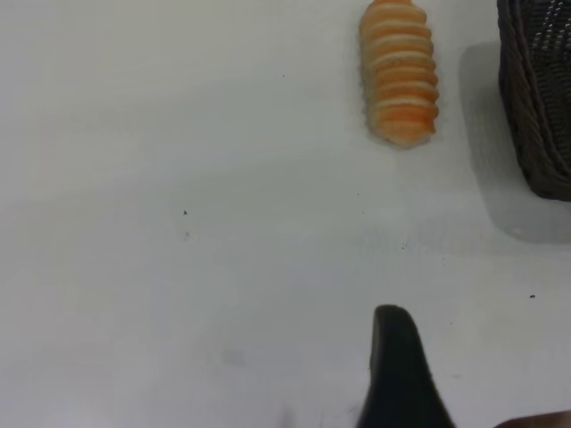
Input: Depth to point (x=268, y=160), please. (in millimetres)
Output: Around 500mm
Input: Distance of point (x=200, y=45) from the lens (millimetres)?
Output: Around 547mm
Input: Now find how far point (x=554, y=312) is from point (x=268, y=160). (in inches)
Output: Around 11in
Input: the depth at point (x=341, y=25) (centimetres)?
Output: Around 55cm
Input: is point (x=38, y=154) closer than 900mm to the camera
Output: Yes
